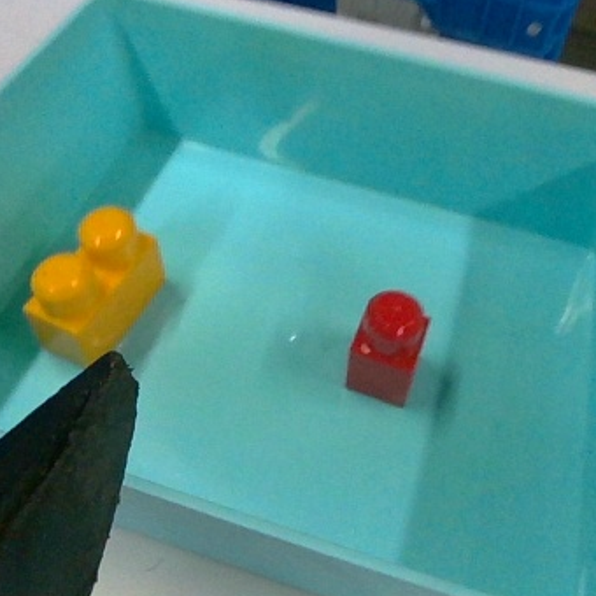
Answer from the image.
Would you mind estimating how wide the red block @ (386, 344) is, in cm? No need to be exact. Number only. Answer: 3
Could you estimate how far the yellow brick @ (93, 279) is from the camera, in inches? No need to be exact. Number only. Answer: 12
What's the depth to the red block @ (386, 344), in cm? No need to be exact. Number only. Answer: 31
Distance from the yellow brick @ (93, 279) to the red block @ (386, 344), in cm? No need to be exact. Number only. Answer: 13
